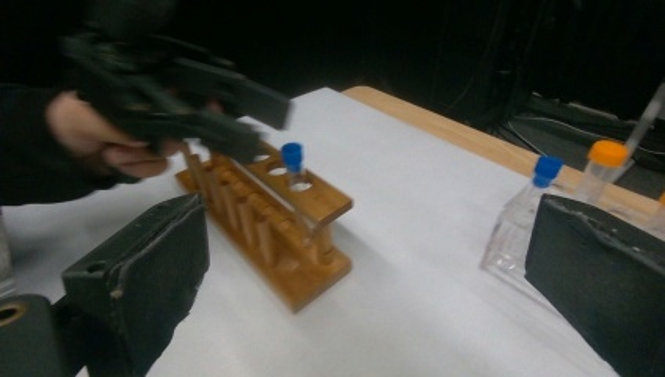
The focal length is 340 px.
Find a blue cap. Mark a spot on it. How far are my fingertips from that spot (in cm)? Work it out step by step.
Where the fingertips would meet: at (358, 208), depth: about 11.2 cm
Blue cap: at (548, 165), depth: about 24.0 cm
Ahead = object depth - fingertip depth = 24.0 - 11.2 = 12.8 cm
Right of the fingertips: about 14.4 cm
Down from the fingertips: about -2.2 cm
Straight-line distance = sqrt(ahead^2 + right^2 + down^2) = sqrt(12.8^2 + 14.4^2 + (-2.2)^2) = 19.4 cm
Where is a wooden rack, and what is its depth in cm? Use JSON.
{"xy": [283, 215], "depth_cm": 35.2}
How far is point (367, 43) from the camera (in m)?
1.62
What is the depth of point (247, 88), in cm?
24.3
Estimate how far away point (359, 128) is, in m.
0.53
